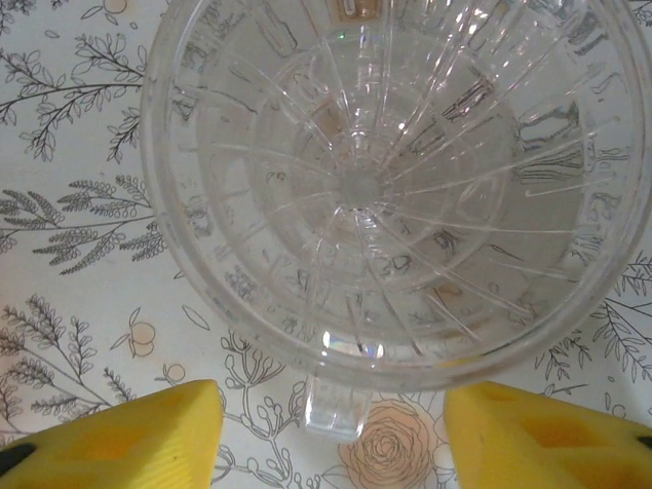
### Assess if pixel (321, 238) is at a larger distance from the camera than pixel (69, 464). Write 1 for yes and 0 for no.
1

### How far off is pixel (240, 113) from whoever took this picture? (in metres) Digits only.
0.156

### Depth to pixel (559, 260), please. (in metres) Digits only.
0.162

